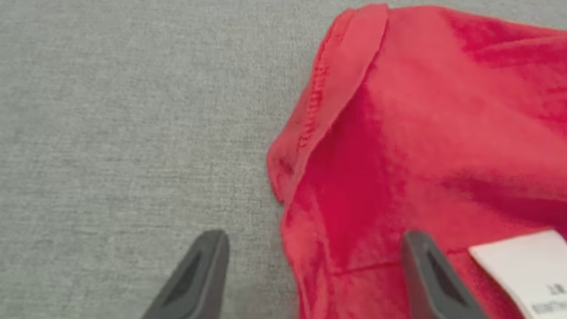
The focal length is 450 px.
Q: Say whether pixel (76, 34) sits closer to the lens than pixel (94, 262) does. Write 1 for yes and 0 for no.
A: 0
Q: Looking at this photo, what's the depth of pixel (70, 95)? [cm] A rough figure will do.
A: Approximately 18 cm.
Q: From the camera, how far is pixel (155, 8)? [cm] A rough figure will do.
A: Depth: 24 cm.
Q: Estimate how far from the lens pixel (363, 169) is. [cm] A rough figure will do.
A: Maybe 12 cm.
